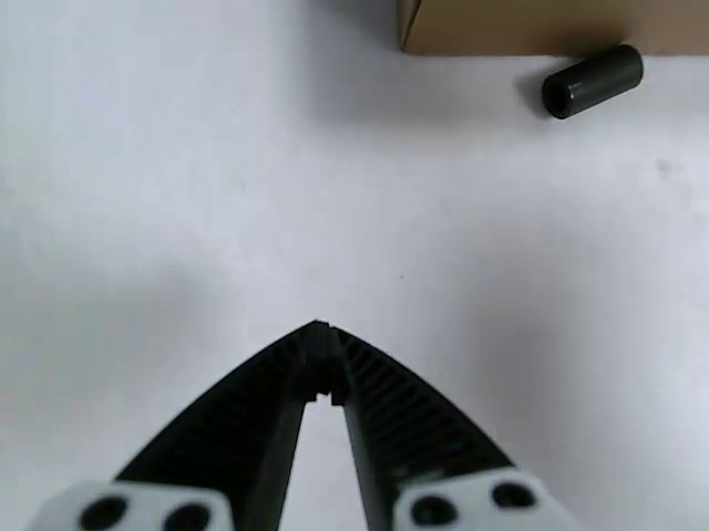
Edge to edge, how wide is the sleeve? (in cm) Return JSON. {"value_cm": 1.8}
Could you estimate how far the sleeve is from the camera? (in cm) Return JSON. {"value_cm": 19.1}
